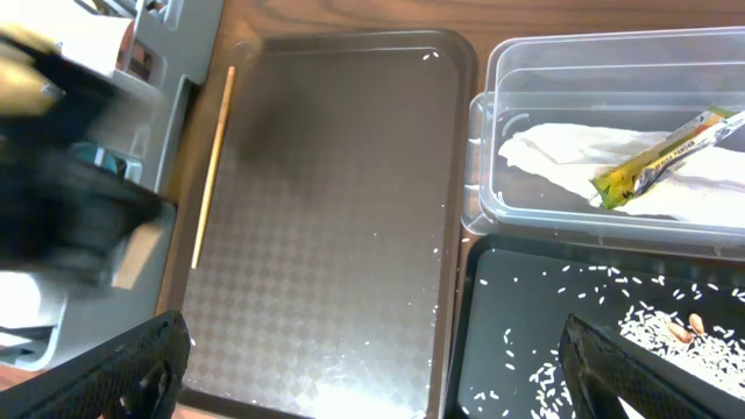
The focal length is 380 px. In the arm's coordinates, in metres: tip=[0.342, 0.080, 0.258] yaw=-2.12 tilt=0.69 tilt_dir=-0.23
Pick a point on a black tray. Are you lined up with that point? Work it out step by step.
Black tray: at (501, 384)
Where the gripper would land if it went straight down: (442, 309)
Error right in the image ≈ 0.048 m
Error up in the image ≈ -0.062 m
Image right, in the arm's axes = (cos(yaw), sin(yaw)) = (cos(-2.12), sin(-2.12)) = (-0.522, -0.853)
Image up, in the arm's axes = (-sin(yaw), cos(yaw)) = (0.853, -0.522)
Move = error right × image right + error up × image up = 0.048 × (-0.522, -0.853) + (-0.062) × (0.853, -0.522) = (-0.078, -0.009) m
New position = tip + move = (0.342, 0.080) + (-0.078, -0.009) = (0.264, 0.071) m
Distance to move = √((-0.078)² + (-0.009)²) = 0.079 m
Lined up (within 0.02 m)? 0.079 ≥ 0.02, so no
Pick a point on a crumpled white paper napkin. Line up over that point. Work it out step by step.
Crumpled white paper napkin: at (565, 153)
Where the gripper would land if it went straight down: (442, 309)
Error right in the image ≈ 0.111 m
Error up in the image ≈ 0.131 m
Image right, in the arm's axes = (cos(yaw), sin(yaw)) = (cos(-2.12), sin(-2.12)) = (-0.522, -0.853)
Image up, in the arm's axes = (-sin(yaw), cos(yaw)) = (0.853, -0.522)
Move = error right × image right + error up × image up = 0.111 × (-0.522, -0.853) + 0.131 × (0.853, -0.522) = (0.054, -0.163) m
New position = tip + move = (0.342, 0.080) + (0.054, -0.163) = (0.396, -0.083) m
Distance to move = √(0.054² + (-0.163)²) = 0.172 m
Already lined up (within 0.02 m)? 0.172 ≥ 0.02, so no
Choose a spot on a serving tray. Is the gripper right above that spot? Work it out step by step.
Serving tray: at (339, 187)
Where the gripper would land if it went straight down: (442, 309)
Error right in the image ≈ -0.101 m
Error up in the image ≈ 0.120 m
Image right, in the arm's axes = (cos(yaw), sin(yaw)) = (cos(-2.12), sin(-2.12)) = (-0.522, -0.853)
Image up, in the arm's axes = (-sin(yaw), cos(yaw)) = (0.853, -0.522)
Move = error right × image right + error up × image up = -0.101 × (-0.522, -0.853) + 0.120 × (0.853, -0.522) = (0.155, 0.024) m
New position = tip + move = (0.342, 0.080) + (0.155, 0.024) = (0.497, 0.104) m
Distance to move = √(0.155² + 0.024²) = 0.157 m
Lined up (within 0.02 m)? 0.157 ≥ 0.02, so no
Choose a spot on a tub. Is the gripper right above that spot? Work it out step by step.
Tub: at (582, 219)
Where the gripper would land if it went straight down: (442, 309)
Error right in the image ≈ 0.105 m
Error up in the image ≈ 0.064 m
Image right, in the arm's axes = (cos(yaw), sin(yaw)) = (cos(-2.12), sin(-2.12)) = (-0.522, -0.853)
Image up, in the arm's axes = (-sin(yaw), cos(yaw)) = (0.853, -0.522)
Move = error right × image right + error up × image up = 0.105 × (-0.522, -0.853) + 0.064 × (0.853, -0.522) = (0.000, -0.123) m
New position = tip + move = (0.342, 0.080) + (0.000, -0.123) = (0.342, -0.043) m
Distance to move = √(0.000² + (-0.123)²) = 0.123 m
Lined up (within 0.02 m)? 0.123 ≥ 0.02, so no
